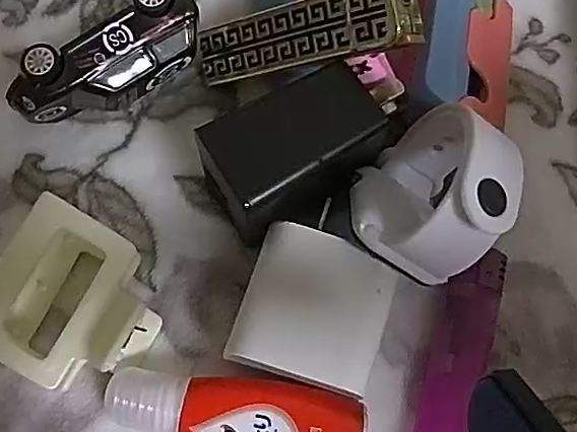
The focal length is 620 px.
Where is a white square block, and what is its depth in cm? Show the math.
Pixel: (311, 316)
Endpoints: (293, 377), (337, 238)
Apparent size = √((337 − 293)² + (377 − 238)²) = 146 px
Physical size ≈ 4.1 cm
Depth = focal length × physical size ÷ apparent size = 620 × 4.1 ÷ 146 = 17.4 cm
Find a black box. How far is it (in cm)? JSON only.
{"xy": [285, 149], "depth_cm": 17.1}
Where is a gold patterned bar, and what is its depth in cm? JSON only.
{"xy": [306, 32], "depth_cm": 18.3}
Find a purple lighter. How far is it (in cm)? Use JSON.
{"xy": [453, 382], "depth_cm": 17.4}
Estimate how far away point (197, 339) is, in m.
0.193
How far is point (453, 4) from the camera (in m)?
0.196
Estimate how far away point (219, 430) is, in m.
0.165
